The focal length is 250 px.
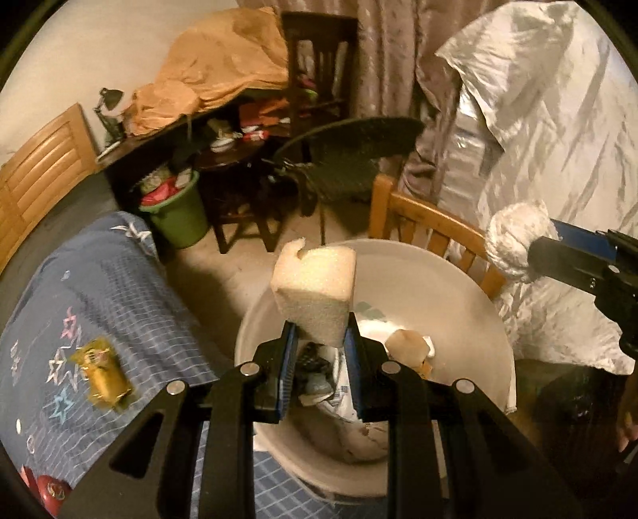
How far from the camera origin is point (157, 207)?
0.871m

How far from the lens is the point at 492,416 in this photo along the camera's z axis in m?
0.047

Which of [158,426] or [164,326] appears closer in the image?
[158,426]

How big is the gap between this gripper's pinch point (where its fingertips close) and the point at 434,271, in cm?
17.2

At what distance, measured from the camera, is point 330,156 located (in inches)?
24.40

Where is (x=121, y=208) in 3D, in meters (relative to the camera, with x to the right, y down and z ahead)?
(-0.691, -0.187, 0.617)

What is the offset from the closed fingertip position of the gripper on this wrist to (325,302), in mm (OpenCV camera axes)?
(1, -20, -39)

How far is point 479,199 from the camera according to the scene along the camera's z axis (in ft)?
1.145

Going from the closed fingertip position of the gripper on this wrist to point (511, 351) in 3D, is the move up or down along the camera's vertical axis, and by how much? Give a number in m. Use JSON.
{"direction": "down", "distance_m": 0.044}

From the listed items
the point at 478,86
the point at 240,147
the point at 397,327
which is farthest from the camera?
the point at 240,147

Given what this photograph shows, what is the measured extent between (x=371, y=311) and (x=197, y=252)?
39.35 inches

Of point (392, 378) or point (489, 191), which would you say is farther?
point (489, 191)

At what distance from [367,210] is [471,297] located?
3.386 ft

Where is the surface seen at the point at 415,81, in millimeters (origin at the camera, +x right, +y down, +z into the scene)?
(375, -730, 732)

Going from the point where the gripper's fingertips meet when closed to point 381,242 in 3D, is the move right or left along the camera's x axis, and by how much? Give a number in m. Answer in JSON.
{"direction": "right", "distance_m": 0.066}

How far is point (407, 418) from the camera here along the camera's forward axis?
0.053 meters

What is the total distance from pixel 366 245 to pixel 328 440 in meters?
0.251

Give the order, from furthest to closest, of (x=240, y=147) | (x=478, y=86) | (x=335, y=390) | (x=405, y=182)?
(x=405, y=182), (x=240, y=147), (x=478, y=86), (x=335, y=390)

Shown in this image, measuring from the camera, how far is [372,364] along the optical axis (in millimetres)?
82

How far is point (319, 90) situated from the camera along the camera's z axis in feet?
2.822

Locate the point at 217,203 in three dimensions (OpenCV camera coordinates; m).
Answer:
(-0.500, -0.286, 1.075)

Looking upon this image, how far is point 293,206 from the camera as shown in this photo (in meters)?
1.256

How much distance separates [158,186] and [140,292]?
0.848 metres

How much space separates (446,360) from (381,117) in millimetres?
529

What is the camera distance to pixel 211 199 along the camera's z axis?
1052mm

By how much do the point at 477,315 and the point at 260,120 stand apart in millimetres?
1183

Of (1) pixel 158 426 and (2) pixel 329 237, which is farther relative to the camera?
(2) pixel 329 237
